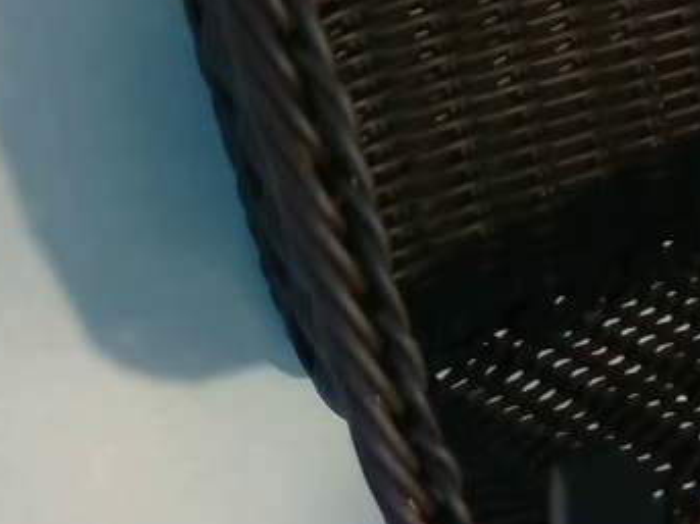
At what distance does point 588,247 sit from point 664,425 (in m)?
0.063

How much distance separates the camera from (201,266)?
0.873 ft

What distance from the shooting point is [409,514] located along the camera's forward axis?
0.200m

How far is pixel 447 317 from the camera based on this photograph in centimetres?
28.9

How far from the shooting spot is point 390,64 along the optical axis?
26.3 cm

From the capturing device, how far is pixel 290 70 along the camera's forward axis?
17.3 centimetres

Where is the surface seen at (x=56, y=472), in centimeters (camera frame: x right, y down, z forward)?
(-7.1, 5.0, 25.9)

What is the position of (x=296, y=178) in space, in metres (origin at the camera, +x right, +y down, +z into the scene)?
(-0.009, -0.014, 0.180)

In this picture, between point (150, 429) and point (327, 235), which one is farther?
point (150, 429)

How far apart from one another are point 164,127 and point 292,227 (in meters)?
0.079

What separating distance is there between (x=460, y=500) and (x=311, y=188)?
0.067 m

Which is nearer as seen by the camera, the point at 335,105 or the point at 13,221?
the point at 335,105

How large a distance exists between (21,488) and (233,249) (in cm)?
7.5

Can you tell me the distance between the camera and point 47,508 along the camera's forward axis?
26.0 centimetres

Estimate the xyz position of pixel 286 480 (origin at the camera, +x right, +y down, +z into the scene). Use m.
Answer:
(-0.017, 0.059, 0.296)

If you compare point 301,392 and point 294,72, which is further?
point 301,392

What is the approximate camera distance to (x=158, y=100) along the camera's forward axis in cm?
24.9

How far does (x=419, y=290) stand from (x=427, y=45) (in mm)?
65

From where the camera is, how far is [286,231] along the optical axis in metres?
0.190

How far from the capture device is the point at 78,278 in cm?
25.0

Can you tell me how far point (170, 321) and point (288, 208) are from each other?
0.298 feet
